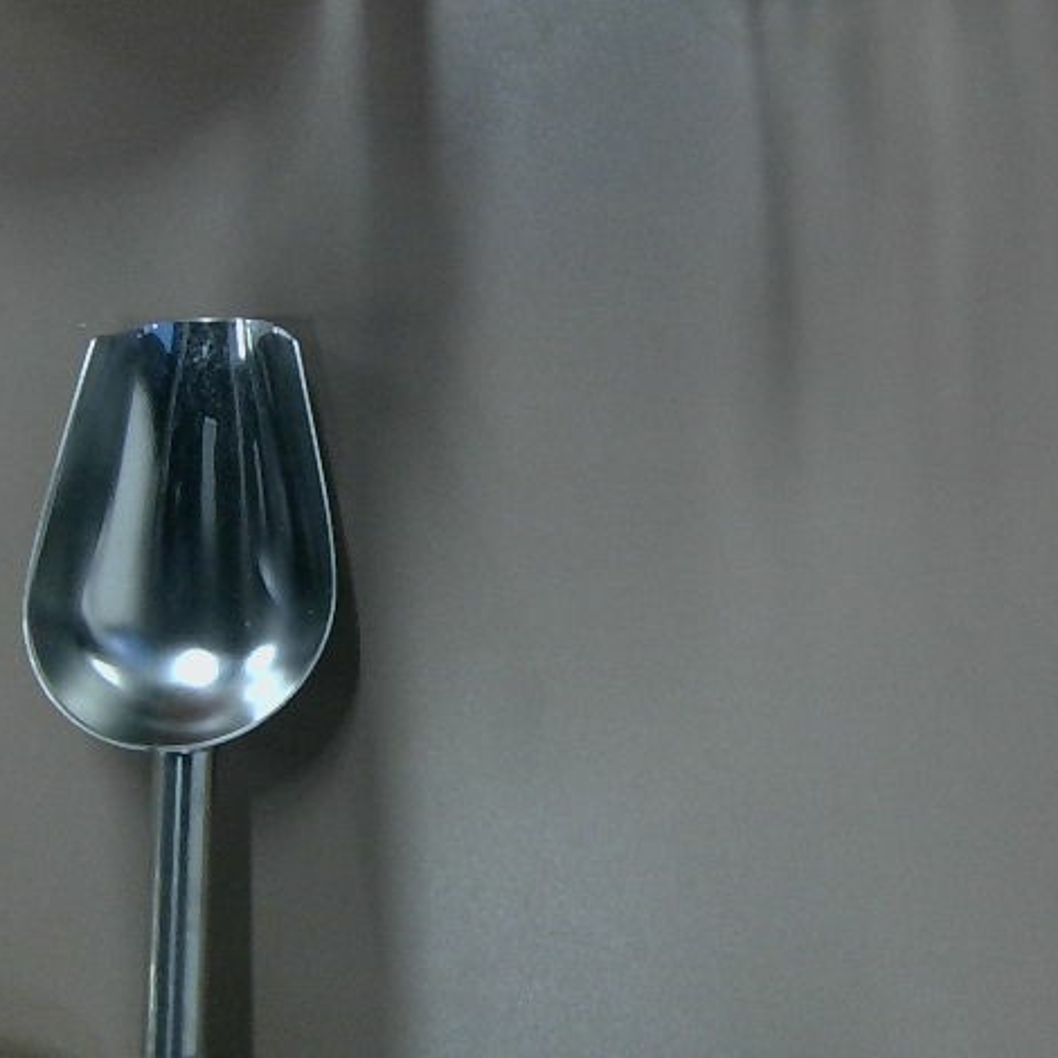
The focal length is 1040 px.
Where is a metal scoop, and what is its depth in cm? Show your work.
Location: (181, 543)
Edge pixels: (46, 688), (293, 688)
Size in the image = 293 - 46 = 247 px
True size ≈ 7.2 cm
Depth = focal length * true size / size in the image = 1040 * 7.2 / 247 = 30.3 cm
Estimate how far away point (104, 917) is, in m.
0.35
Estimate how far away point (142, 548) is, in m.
0.33
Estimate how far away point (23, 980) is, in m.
0.35
